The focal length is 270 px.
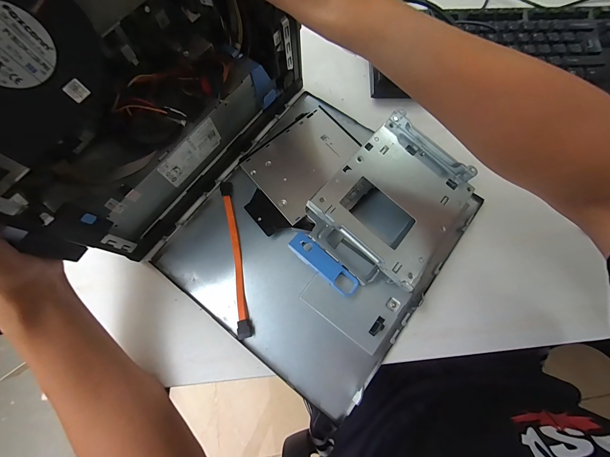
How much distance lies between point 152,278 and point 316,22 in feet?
0.969

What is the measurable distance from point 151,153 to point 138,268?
0.132 m

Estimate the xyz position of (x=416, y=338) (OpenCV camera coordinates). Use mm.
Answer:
(117, 115, 282)

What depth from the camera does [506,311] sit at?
28.2 cm

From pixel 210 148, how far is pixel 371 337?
27.4 cm

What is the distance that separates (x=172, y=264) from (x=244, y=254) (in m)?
0.086

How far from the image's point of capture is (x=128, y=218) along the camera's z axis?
0.280m

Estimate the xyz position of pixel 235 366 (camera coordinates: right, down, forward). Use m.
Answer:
(-0.071, 0.142, 0.278)

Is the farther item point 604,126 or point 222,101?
point 222,101

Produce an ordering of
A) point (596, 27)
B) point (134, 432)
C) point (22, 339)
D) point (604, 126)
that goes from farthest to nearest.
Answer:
point (596, 27) → point (134, 432) → point (22, 339) → point (604, 126)

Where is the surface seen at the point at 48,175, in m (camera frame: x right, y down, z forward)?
(-0.243, -0.050, 0.254)

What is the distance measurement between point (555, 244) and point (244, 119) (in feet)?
1.250

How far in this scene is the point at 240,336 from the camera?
28.2 cm

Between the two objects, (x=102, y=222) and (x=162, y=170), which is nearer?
(x=102, y=222)

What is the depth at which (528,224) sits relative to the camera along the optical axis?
0.304 meters

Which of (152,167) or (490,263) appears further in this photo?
(490,263)

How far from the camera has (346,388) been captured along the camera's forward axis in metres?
0.275

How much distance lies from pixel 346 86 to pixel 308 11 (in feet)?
0.696

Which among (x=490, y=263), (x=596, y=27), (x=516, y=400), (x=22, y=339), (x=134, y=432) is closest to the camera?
(x=22, y=339)

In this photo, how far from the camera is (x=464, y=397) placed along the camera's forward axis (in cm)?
38.9

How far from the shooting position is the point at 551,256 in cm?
29.2

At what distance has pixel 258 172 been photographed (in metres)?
0.325

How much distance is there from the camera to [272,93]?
1.093ft
